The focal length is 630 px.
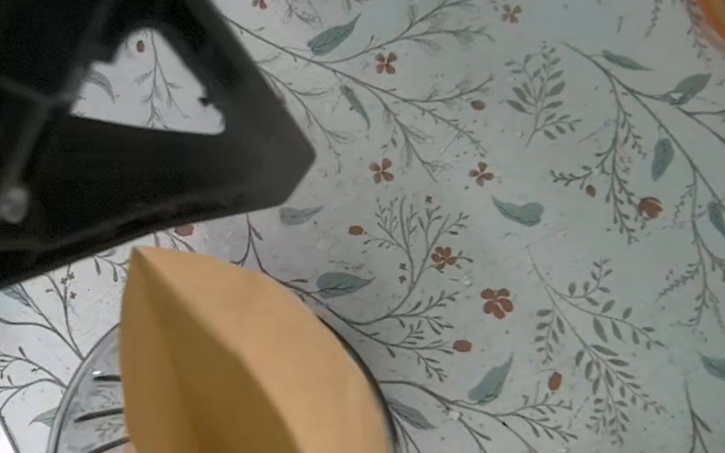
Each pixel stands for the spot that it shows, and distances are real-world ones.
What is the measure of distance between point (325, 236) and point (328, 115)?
0.227 ft

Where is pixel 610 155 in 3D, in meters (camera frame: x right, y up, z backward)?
(0.130, 0.034, -0.386)

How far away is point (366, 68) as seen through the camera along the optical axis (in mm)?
394

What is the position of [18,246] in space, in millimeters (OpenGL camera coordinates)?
(-56, -3, -94)

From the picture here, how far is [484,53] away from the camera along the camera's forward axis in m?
0.399

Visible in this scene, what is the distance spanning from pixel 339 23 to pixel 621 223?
0.631 feet

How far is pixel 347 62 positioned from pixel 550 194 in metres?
0.136

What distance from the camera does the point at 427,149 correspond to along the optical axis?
38.3 cm

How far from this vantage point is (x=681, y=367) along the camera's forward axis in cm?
35.9

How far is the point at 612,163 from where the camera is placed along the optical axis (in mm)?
385

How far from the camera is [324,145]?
381 millimetres

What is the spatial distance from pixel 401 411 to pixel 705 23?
26.3 centimetres

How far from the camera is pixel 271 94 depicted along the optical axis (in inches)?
4.85

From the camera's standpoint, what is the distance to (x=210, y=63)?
0.107 metres

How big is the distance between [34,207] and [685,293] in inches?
13.73

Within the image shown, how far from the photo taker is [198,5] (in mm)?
95

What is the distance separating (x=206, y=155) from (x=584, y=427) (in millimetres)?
286

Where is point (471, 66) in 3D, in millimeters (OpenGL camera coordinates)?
(57, 85, -396)
